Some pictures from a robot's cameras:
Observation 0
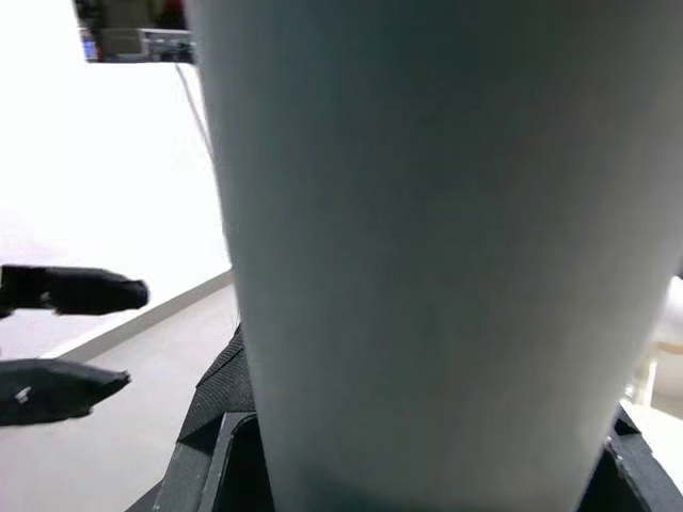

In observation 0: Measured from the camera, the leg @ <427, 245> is 0.044 m away.
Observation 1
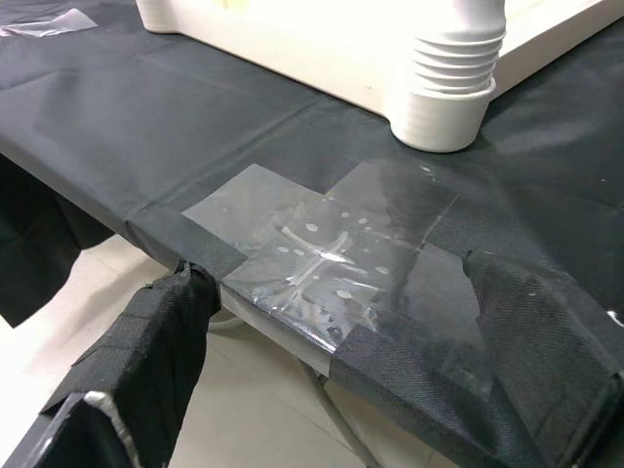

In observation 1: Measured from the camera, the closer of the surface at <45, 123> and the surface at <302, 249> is the surface at <302, 249>.
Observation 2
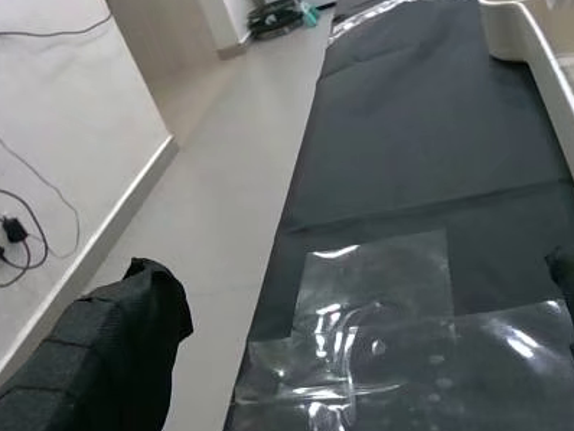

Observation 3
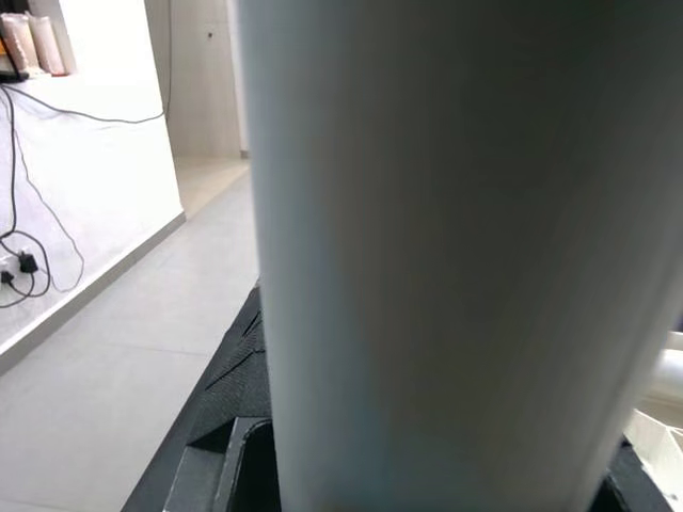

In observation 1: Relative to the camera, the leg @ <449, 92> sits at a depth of 0.228 m.
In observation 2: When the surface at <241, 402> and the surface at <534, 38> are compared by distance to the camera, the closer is the surface at <241, 402>.
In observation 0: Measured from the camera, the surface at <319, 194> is 0.045 m away.
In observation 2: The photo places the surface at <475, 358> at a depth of 0.171 m.
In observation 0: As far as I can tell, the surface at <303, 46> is 0.040 m from the camera.
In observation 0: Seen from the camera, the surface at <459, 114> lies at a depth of 0.039 m.
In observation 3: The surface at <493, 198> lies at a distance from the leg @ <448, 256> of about 0.008 m.
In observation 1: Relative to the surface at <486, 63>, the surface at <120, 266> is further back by 0.853 m.
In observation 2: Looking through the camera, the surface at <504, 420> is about 0.150 m away.
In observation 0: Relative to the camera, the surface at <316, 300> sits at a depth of 0.050 m.
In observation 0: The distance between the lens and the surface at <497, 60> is 0.037 m.
